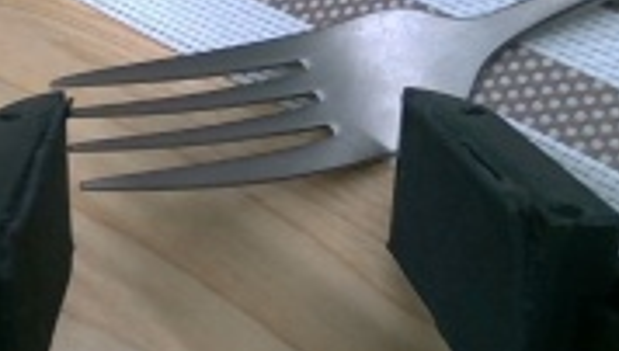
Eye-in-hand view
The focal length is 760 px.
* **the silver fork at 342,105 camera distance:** 11.9 cm
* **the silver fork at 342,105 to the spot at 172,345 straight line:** 4.5 cm
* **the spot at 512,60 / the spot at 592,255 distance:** 5.4 cm
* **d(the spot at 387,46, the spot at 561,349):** 5.9 cm
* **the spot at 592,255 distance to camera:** 7.4 cm
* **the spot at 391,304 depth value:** 11.4 cm
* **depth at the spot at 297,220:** 11.8 cm
